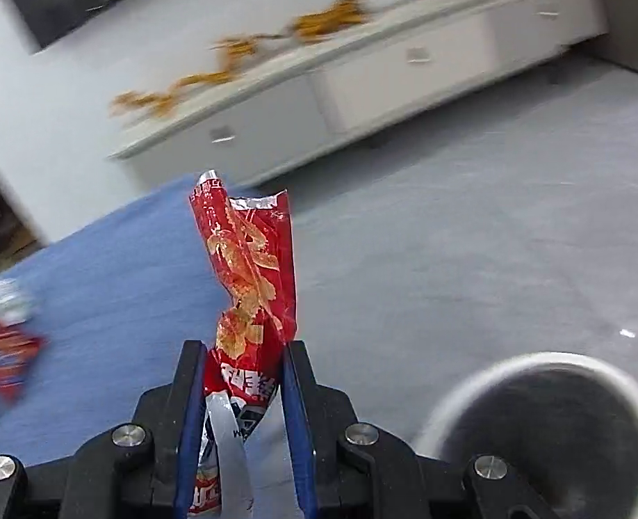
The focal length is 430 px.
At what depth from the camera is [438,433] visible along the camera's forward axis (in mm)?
386

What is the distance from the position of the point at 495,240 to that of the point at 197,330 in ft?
2.655

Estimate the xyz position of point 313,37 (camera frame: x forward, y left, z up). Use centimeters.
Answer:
(121.7, -0.6, 69.1)

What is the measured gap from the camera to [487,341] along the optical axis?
74.7 cm

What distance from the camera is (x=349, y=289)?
0.983m

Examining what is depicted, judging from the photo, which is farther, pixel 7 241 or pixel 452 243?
pixel 7 241

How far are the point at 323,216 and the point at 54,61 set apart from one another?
1.080m

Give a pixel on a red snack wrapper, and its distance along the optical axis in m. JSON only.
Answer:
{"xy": [250, 305], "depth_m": 0.119}

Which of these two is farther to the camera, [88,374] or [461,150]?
[461,150]

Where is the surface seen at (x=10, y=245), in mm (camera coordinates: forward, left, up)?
(2501, 2210, 85)

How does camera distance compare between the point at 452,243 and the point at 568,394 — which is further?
the point at 452,243

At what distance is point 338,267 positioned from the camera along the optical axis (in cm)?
105.2

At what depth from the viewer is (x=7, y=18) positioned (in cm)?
101.8

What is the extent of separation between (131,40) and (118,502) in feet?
4.939

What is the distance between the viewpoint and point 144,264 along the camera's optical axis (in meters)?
0.396

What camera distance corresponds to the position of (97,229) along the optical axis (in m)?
0.515

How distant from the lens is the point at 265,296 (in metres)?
0.121

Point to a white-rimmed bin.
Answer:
(632, 409)

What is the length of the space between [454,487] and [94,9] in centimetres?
148.4
